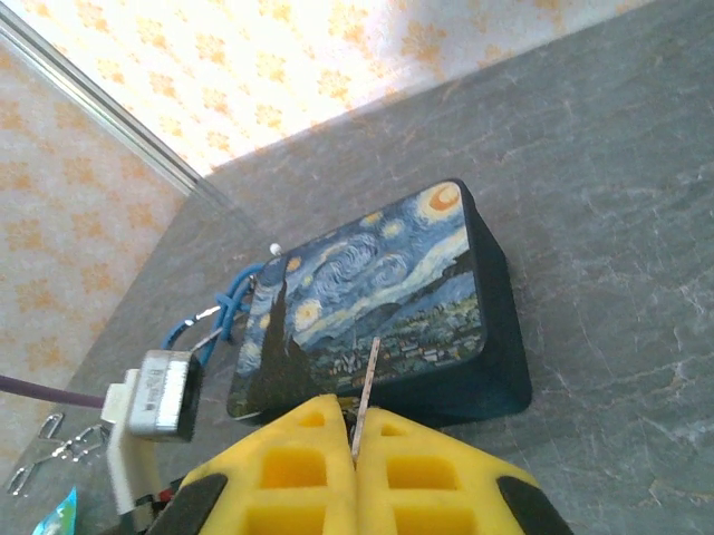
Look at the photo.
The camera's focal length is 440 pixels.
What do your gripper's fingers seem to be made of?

Yellow plastic, perhaps 3D-printed

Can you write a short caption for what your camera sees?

A yellow gripper points towards a box decorated with a swirling night-sky painting on a grey surface.

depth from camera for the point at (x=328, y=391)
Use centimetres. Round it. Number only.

23

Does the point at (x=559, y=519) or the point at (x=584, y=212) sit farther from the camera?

point at (x=584, y=212)

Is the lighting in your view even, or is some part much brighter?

It's uneven, with the patterned wall near the top much brighter than the rest.

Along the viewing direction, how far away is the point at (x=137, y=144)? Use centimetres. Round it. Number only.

81

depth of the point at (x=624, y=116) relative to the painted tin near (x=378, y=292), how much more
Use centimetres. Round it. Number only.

7

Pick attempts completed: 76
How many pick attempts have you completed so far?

76 pick attempts

